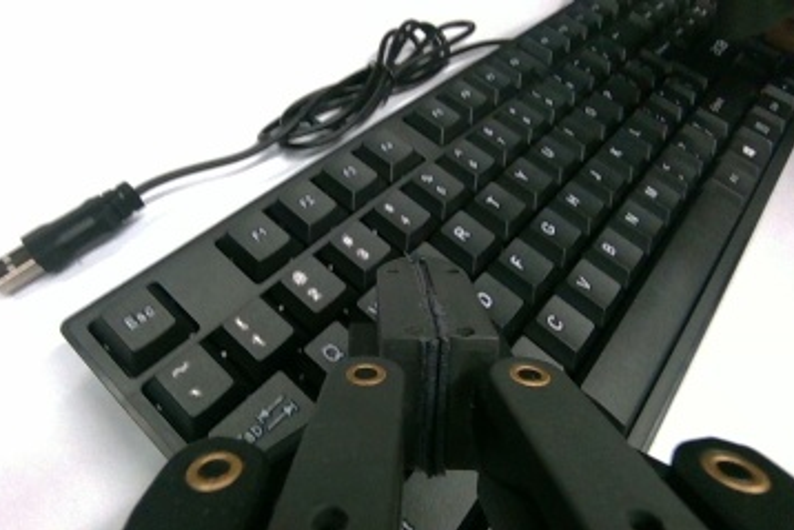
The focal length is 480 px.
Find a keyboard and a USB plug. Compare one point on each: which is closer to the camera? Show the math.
Keyboard: pixel (573, 171), depth ~ 18.0 cm
USB plug: pixel (63, 238), depth ~ 14.2 cm
Compare the depths: 14.2 < 18.0
Closer: USB plug
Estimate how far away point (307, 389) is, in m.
0.119
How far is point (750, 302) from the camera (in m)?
0.174
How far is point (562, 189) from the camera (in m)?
0.168
